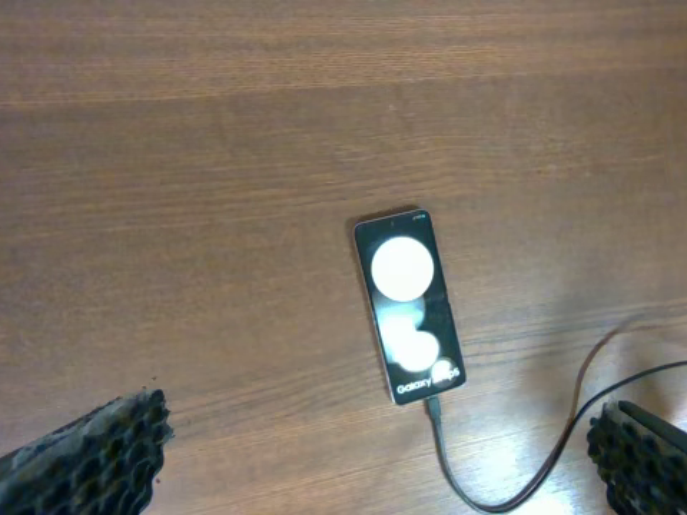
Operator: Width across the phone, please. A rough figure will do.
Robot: 69 mm
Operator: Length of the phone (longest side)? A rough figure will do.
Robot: 164 mm
